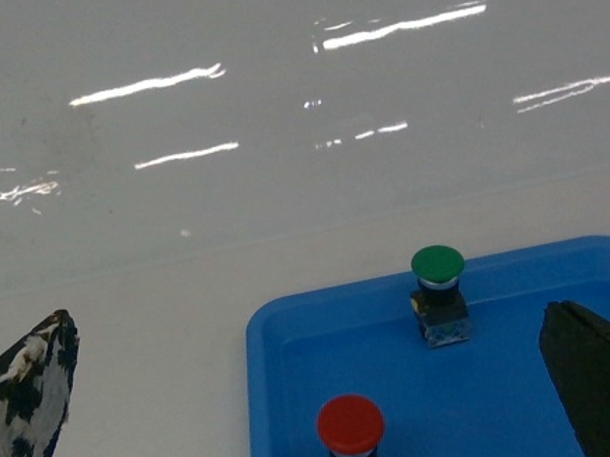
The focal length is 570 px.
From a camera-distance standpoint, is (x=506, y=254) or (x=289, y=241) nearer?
(x=506, y=254)

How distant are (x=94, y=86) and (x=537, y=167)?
19.62 inches

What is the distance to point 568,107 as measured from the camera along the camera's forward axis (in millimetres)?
633

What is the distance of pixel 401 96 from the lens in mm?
618

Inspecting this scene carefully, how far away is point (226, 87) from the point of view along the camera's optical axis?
23.77 inches

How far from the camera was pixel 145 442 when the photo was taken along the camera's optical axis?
433 millimetres

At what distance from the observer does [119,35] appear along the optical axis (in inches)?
23.00

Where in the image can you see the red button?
(349, 446)

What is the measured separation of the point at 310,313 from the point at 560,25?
0.416 meters

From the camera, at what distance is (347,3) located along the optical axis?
1.945 ft

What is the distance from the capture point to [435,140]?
2.067 ft

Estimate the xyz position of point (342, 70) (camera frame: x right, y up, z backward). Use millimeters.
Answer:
(40, 172, -608)

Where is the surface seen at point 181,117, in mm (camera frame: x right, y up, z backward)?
(-137, 123, -607)

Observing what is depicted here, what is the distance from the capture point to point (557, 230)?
0.564 m

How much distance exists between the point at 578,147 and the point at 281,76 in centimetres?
33.9

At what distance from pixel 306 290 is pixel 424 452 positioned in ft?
0.659

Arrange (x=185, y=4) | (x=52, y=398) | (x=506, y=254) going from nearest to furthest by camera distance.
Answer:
(x=52, y=398) < (x=506, y=254) < (x=185, y=4)

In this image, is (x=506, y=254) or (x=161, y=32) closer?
(x=506, y=254)
